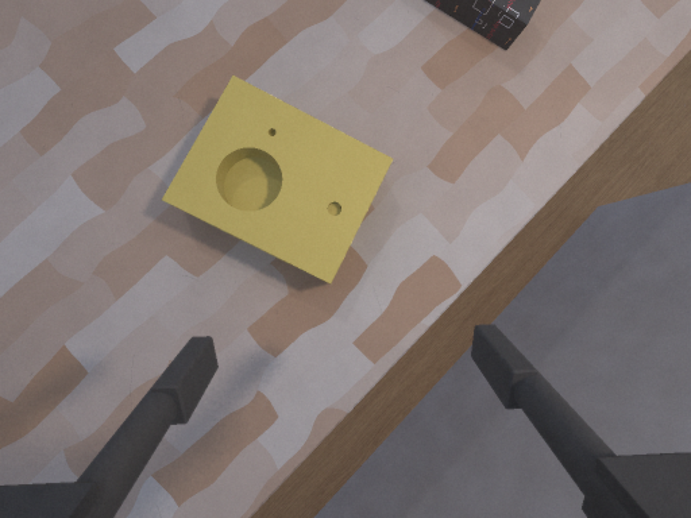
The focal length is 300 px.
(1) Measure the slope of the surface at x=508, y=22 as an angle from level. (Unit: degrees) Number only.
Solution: 89
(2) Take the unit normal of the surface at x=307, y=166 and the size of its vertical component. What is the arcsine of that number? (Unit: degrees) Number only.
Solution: 90
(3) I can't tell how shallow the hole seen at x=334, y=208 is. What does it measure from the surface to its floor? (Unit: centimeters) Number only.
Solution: 0.4
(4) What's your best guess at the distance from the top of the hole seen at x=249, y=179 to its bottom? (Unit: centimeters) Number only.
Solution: 1.6
